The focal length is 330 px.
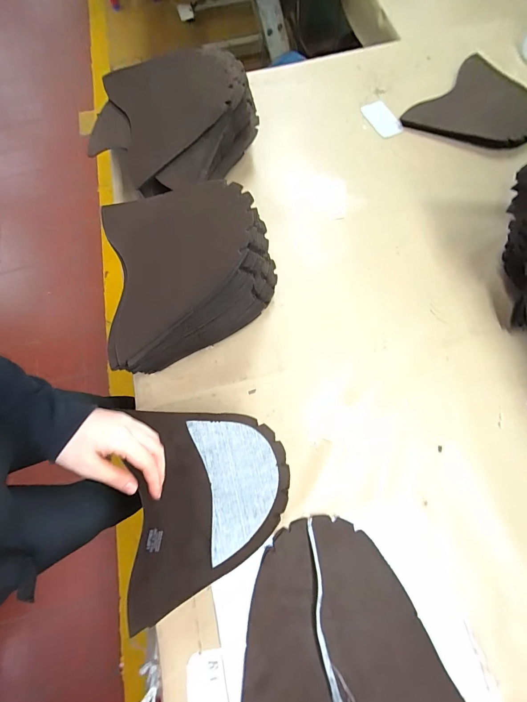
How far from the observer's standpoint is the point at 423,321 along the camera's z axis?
0.553m

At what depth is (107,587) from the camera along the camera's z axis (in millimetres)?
1154

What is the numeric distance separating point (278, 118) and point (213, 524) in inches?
29.14

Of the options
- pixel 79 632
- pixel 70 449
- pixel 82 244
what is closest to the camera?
pixel 70 449

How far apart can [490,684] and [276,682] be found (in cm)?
24.8

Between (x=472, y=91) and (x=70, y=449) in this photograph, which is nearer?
(x=70, y=449)

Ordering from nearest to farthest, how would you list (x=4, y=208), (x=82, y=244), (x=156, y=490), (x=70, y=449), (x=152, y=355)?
1. (x=70, y=449)
2. (x=156, y=490)
3. (x=152, y=355)
4. (x=82, y=244)
5. (x=4, y=208)

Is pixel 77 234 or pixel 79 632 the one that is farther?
pixel 77 234

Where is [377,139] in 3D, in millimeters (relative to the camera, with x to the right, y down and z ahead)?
(231, -430, 674)

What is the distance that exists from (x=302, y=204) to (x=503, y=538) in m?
0.615

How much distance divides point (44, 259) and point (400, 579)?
1659 millimetres

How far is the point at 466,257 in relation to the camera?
0.591m

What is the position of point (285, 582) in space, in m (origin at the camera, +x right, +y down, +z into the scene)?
(0.028, 0.301, 0.431)

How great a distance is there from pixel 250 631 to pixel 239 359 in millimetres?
364

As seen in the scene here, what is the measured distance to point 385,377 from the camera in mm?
522

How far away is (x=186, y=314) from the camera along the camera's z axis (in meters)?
0.402

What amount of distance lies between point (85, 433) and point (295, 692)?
393mm

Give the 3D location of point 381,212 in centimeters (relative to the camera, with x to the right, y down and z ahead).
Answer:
(22.0, -25.9, 62.0)

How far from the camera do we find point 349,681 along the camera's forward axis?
388 mm

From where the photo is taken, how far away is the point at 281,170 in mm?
646

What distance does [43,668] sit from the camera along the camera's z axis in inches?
45.47

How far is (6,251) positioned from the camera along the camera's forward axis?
4.776 ft

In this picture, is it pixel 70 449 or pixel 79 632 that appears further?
pixel 79 632
